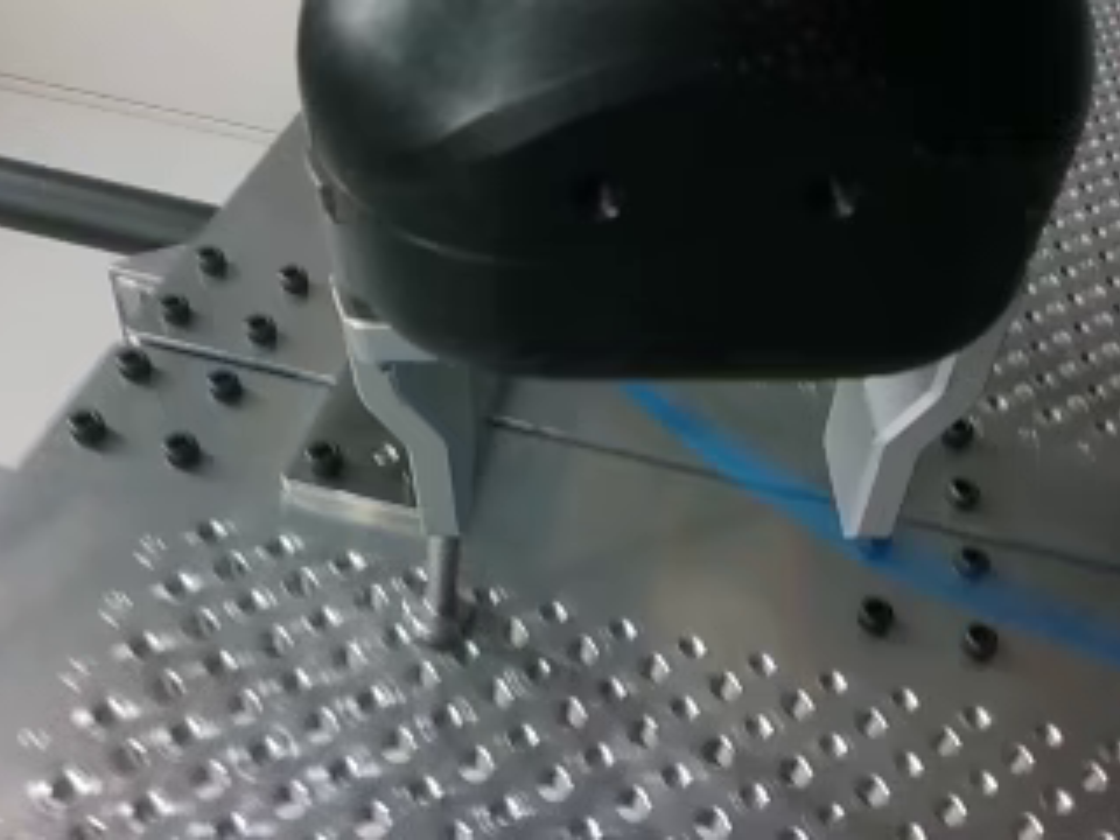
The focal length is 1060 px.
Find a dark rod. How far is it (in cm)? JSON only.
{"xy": [47, 201], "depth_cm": 45.6}
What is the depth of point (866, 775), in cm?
28.0
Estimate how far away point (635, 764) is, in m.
0.27
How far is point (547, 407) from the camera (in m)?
0.36
